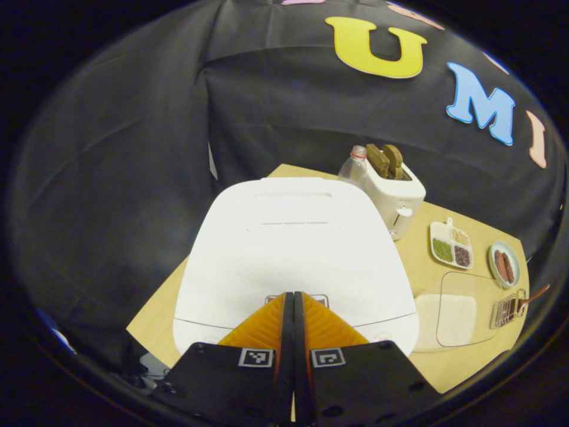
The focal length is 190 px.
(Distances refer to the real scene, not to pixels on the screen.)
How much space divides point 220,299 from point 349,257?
15.6 centimetres

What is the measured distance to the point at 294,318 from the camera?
0.11m

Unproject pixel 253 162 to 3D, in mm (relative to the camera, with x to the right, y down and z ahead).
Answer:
(-142, -268, 835)

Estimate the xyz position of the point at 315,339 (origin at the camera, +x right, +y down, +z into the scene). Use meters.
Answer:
(0.017, 0.084, 0.087)

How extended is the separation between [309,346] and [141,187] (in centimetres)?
76.4

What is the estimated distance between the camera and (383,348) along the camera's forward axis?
6.2cm

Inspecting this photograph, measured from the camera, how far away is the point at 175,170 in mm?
677

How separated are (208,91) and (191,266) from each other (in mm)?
832

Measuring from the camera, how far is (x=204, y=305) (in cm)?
15.9

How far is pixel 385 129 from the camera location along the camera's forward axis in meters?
0.54

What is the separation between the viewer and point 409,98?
41.7 cm

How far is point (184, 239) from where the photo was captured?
82.8cm

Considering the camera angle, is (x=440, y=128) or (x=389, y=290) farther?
(x=440, y=128)

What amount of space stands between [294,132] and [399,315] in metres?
0.72

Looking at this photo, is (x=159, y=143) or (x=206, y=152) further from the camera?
(x=206, y=152)

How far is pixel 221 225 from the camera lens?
0.25 meters

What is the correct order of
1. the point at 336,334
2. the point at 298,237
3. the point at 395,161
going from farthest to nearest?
1. the point at 395,161
2. the point at 298,237
3. the point at 336,334
